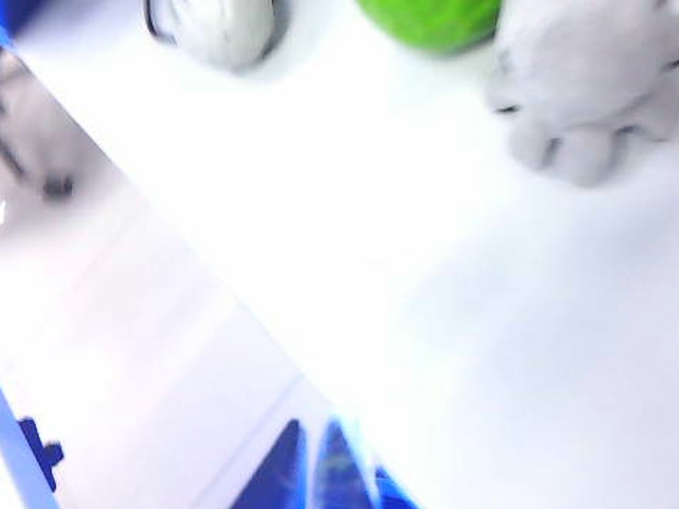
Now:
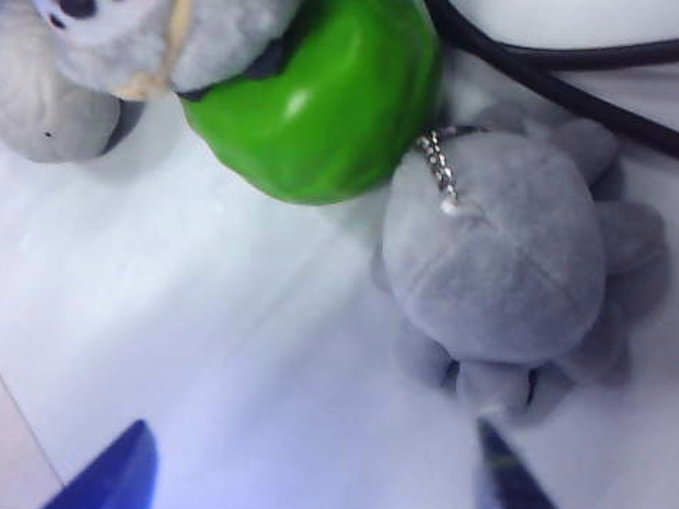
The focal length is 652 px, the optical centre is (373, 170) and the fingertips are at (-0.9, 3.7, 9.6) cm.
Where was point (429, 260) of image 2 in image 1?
[539, 21]
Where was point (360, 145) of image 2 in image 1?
out of view
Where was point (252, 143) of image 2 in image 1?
out of view
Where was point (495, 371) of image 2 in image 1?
[589, 131]
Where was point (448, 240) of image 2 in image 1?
[552, 5]
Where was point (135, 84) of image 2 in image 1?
out of view
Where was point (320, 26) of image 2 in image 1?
out of view
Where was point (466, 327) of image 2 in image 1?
[568, 68]
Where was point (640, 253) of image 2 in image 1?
out of view
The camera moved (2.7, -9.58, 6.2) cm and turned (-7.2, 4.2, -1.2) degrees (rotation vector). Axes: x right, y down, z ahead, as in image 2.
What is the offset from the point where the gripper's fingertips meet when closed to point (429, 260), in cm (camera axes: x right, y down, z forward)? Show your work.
Match in image 1: (539, 21)
Lens distortion: small
Corrected for the turn = (539, 21) rotated by (7.2, -4.2, 1.2) degrees = (498, -62)
Shift in y = -62 − 260 = -322 px
Pixels from centre = -62 − 170 = -232 px
Depth = (focal length × move down − pixels from centre × move ahead) ÷ shift = (652 × (-9.58) − (-232) × 6.2) ÷ (-322) = (-6246.16 − (-1438.4)) ÷ (-322) = -4807.76 ÷ (-322) = 14.9 cm
Right of the camera = (x − centre x) × depth ÷ focal length = (429 − 373) × 14.9 ÷ 652 = 1.3 cm
Down from the camera = (y − centre y) × depth ÷ focal length = (260 − 170) × 14.9 ÷ 652 = 2.1 cm
From the fingertips = (right, down, depth) − fingertips = (1.3, 2.1, 14.9) − (-0.9, 3.7, 9.6) = (2.2, -1.6, 5.3) cm
Would the fingertips close on that exact spot? no
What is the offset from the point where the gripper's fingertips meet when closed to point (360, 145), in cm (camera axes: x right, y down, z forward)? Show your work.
Match in image 1: out of view, so can't triangulate
Depth by eye ≈ 17.4 cm
Right of the camera = (x − centre x) × depth ÷ focal length = (360 − 373) × 17.4 ÷ 652 = -0.3 cm
Down from the camera = (y − centre y) × depth ÷ focal length = (145 − 170) × 17.4 ÷ 652 = -0.7 cm
From the fingertips = (right, down, depth) − fingertips = (-0.3, -0.7, 17.4) − (-0.9, 3.7, 9.6) = (0.6, -4.4, 7.8) cm
Would the fingertips close on that exact spot? no
